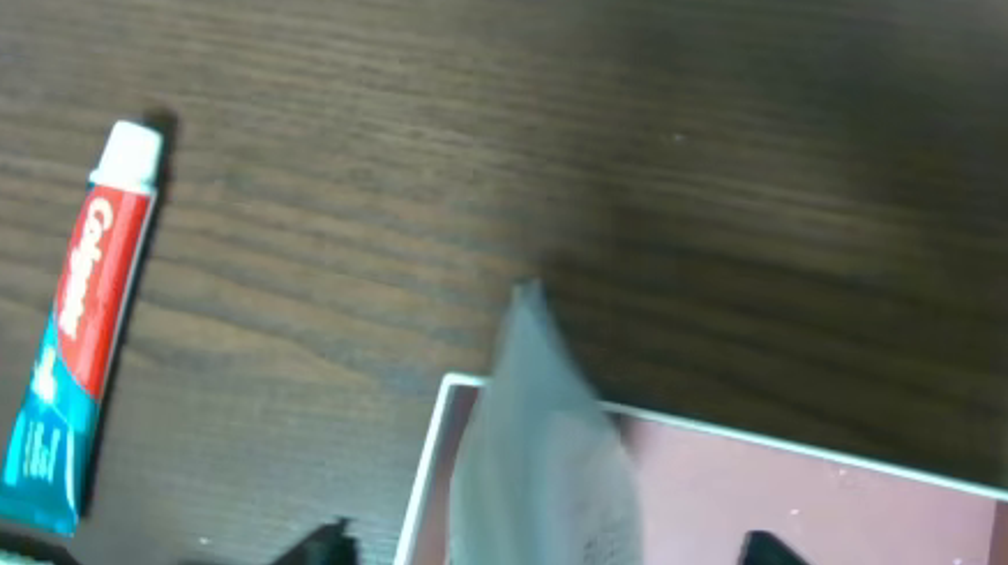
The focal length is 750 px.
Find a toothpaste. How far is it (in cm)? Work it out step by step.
Location: (35, 494)
Edges: (29, 522), (148, 127)
Size in the image = √((148 - 29)² + (522 - 127)²) = 413 px
True size ≈ 14.6 cm
Depth = focal length · true size / size in the image = 750 · 14.6 / 413 = 26.5 cm
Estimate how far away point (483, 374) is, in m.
0.272
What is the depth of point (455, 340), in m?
0.275
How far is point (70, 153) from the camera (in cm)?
28.5
